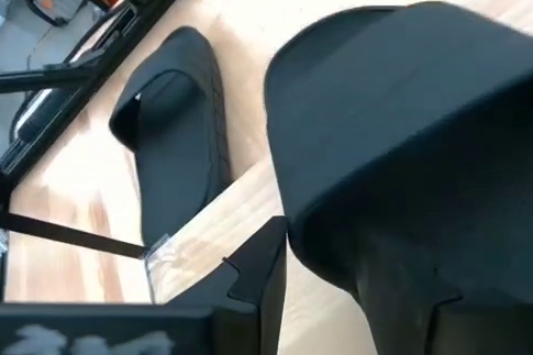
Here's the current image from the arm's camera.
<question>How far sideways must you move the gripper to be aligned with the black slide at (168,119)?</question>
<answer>Left by 4.4 in.</answer>
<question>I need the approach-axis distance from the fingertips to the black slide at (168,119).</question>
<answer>8.2 in.</answer>
